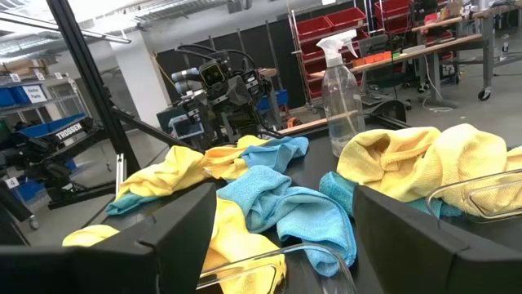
The distance from the gripper fingertips to the teal cloth at pixel (336, 187) is what (centimeters)? Roughly is fine. Say it as you would aloud. Answer: Thirty-one centimetres.
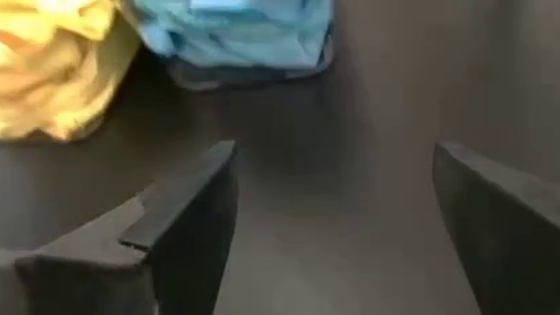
The distance from the gripper fingertips to the yellow cloth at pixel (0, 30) is what (centimeters)? Roughly is fine. Say it as you would aloud. Answer: Twenty-eight centimetres.
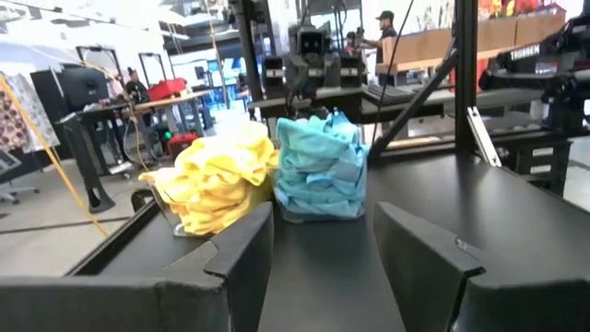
The distance from the gripper fingertips to the towel at pixel (320, 175) is what (centimeters)? Roughly is fine. Say it as you would aloud. Answer: Thirty-five centimetres.
